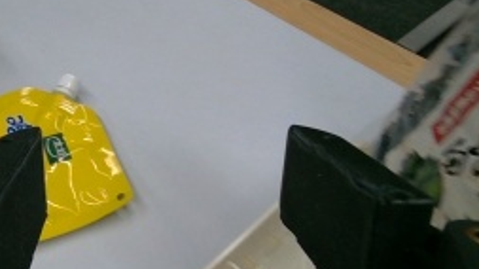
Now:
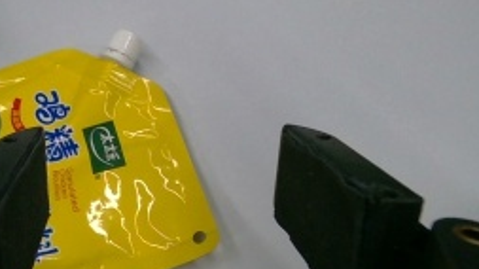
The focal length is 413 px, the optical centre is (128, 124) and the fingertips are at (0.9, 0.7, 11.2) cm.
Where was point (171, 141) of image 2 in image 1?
[101, 144]
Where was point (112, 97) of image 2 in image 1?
[61, 118]
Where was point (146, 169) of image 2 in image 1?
[84, 161]
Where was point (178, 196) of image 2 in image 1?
[106, 175]
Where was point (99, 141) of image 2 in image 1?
[52, 145]
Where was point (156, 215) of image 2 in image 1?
[90, 186]
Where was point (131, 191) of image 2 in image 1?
[74, 174]
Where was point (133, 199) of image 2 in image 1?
[75, 179]
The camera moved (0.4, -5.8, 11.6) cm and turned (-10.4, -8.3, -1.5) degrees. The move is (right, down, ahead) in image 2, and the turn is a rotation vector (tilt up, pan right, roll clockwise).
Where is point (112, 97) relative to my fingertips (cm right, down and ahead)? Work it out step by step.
Same point in image 1: (61, 118)
Lens distortion: small
Without the rotation = (61, 118) rotated by (10.4, 8.3, 1.5) degrees = (122, 41)
Shift in y = 41 − 97 = -56 px
Pixels from centre = 41 − 124 = -83 px
Depth = (focal length × move down − pixels from centre × move ahead) ÷ shift = (413 × (-5.8) − (-83) × 11.6) ÷ (-56) = (-2395.4 − (-962.8)) ÷ (-56) = -1432.6 ÷ (-56) = 25.6 cm
Right of the camera = (x − centre x) × depth ÷ focal length = (112 − 128) × 25.6 ÷ 413 = -1.0 cm
Down from the camera = (y − centre y) × depth ÷ focal length = (97 − 124) × 25.6 ÷ 413 = -1.7 cm
From the fingertips = (right, down, depth) − fingertips = (-1.0, -1.7, 25.6) − (0.9, 0.7, 11.2) = (-1.9, -2.4, 14.4) cm
Between the fingers? no
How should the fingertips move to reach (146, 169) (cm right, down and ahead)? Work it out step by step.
Same point in image 1: (84, 161)
Lens distortion: small
Without the rotation = (84, 161) rotated by (10.4, 8.3, 1.5) degrees = (144, 85)
Shift in y = 85 − 169 = -84 px
Pixels from centre = 85 − 124 = -39 px
Depth = (focal length × move down − pixels from centre × move ahead) ÷ shift = (413 × (-5.8) − (-39) × 11.6) ÷ (-84) = (-2395.4 − (-452.4)) ÷ (-84) = -1943 ÷ (-84) = 23.1 cm
Right of the camera = (x − centre x) × depth ÷ focal length = (146 − 128) × 23.1 ÷ 413 = 1.0 cm
Down from the camera = (y − centre y) × depth ÷ focal length = (169 − 124) × 23.1 ÷ 413 = 2.5 cm
From the fingertips = (right, down, depth) − fingertips = (1.0, 2.5, 23.1) − (0.9, 0.7, 11.2) = (0.1, 1.8, 11.9) cm
Between the fingers? no
